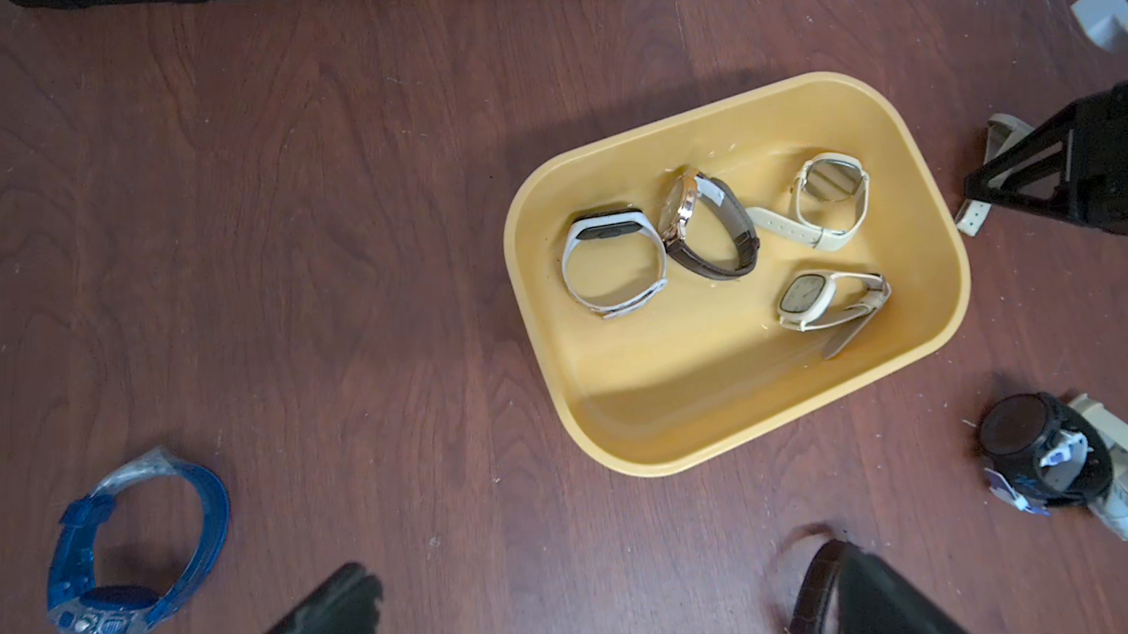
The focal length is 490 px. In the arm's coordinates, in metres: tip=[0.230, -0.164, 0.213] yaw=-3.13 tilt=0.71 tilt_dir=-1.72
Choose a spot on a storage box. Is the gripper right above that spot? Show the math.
Storage box: at (670, 382)
Where the gripper would land: (573, 462)
Error right in the image ≈ 0.060 m
Error up in the image ≈ 0.044 m
Image right, in the arm's axes = (cos(yaw), sin(yaw)) = (cos(-3.13), sin(-3.13)) = (-1.000, -0.012)
Image up, in the arm's axes = (-sin(yaw), cos(yaw)) = (0.012, -1.000)
Move = error right × image right + error up × image up = 0.060 × (-1.000, -0.012) + 0.044 × (0.012, -1.000) = (-0.059, -0.045) m
New position = tip + move = (0.230, -0.164) + (-0.059, -0.045) = (0.171, -0.209) m
Length of the move = √((-0.059)² + (-0.045)²) = 0.074 m
Lined up (within 0.02 m)? 0.074 ≥ 0.02, so no
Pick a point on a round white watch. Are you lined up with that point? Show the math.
Round white watch: at (607, 224)
Where the gripper would land: (573, 462)
Error right in the image ≈ 0.018 m
Error up in the image ≈ 0.133 m
Image right, in the arm's axes = (cos(yaw), sin(yaw)) = (cos(-3.13), sin(-3.13)) = (-1.000, -0.012)
Image up, in the arm's axes = (-sin(yaw), cos(yaw)) = (0.012, -1.000)
Move = error right × image right + error up × image up = 0.018 × (-1.000, -0.012) + 0.133 × (0.012, -1.000) = (-0.016, -0.133) m
New position = tip + move = (0.230, -0.164) + (-0.016, -0.133) = (0.214, -0.297) m
Length of the move = √((-0.016)² + (-0.133)²) = 0.134 m
Lined up (within 0.02 m)? 0.134 ≥ 0.02, so no
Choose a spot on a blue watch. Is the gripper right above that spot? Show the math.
Blue watch: at (94, 612)
Where the gripper would land: (573, 462)
Error right in the image ≈ -0.219 m
Error up in the image ≈ -0.054 m
Image right, in the arm's axes = (cos(yaw), sin(yaw)) = (cos(-3.13), sin(-3.13)) = (-1.000, -0.012)
Image up, in the arm's axes = (-sin(yaw), cos(yaw)) = (0.012, -1.000)
Move = error right × image right + error up × image up = -0.219 × (-1.000, -0.012) + (-0.054) × (0.012, -1.000) = (0.218, 0.057) m
New position = tip + move = (0.230, -0.164) + (0.218, 0.057) = (0.448, -0.107) m
Length of the move = √(0.218² + 0.057²) = 0.225 m
Lined up (within 0.02 m)? 0.225 ≥ 0.02, so no
